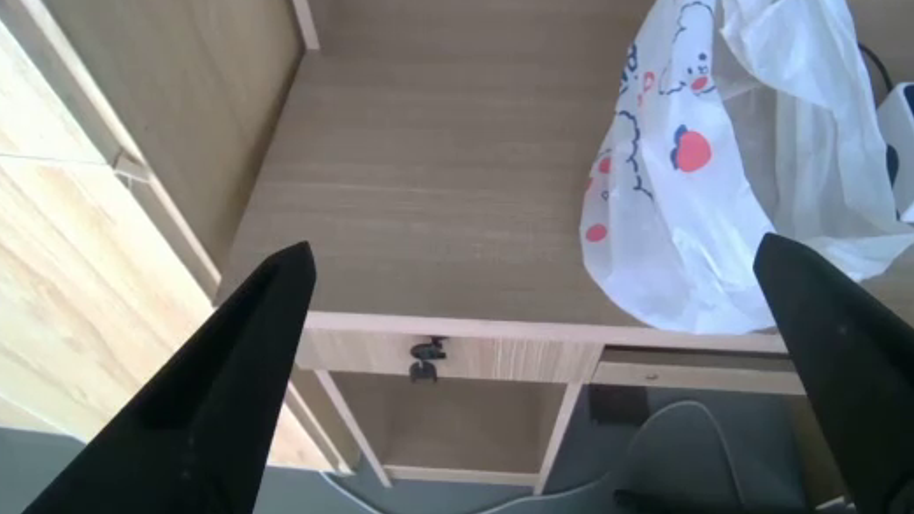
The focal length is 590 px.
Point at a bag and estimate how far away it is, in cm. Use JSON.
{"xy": [749, 90], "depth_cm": 56.2}
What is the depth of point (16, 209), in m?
0.444
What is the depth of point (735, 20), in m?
0.534
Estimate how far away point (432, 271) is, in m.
0.478
